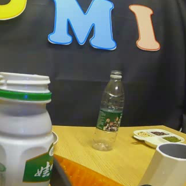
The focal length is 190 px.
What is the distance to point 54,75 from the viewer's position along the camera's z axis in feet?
2.637

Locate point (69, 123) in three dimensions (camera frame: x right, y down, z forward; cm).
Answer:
(-10.2, 16.1, 85.9)

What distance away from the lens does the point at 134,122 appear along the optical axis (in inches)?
40.82

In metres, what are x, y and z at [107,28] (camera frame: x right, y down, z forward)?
(0.095, -0.359, 0.919)

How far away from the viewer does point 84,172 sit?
0.125 m

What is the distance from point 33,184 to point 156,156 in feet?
0.548

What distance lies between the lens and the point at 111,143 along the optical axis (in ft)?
1.554

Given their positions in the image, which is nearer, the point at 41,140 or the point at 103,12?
the point at 41,140

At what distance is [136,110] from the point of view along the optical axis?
1.034 metres

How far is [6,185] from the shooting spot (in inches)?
3.62

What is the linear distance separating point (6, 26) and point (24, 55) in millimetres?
161

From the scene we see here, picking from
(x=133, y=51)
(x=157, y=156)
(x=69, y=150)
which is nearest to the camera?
(x=157, y=156)

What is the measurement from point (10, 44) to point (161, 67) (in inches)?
33.84

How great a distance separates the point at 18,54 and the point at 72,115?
388mm

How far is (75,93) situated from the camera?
0.859m

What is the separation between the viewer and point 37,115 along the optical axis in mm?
106

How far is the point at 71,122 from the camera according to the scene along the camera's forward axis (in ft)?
2.830

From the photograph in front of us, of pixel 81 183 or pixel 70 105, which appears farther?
pixel 70 105

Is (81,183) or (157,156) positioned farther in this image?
(157,156)

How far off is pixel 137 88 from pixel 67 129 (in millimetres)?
532

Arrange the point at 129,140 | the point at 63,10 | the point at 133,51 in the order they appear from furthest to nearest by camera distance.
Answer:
the point at 133,51, the point at 63,10, the point at 129,140

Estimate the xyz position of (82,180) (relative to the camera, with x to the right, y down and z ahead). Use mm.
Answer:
(-1, 65, 114)

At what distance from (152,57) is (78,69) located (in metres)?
0.479
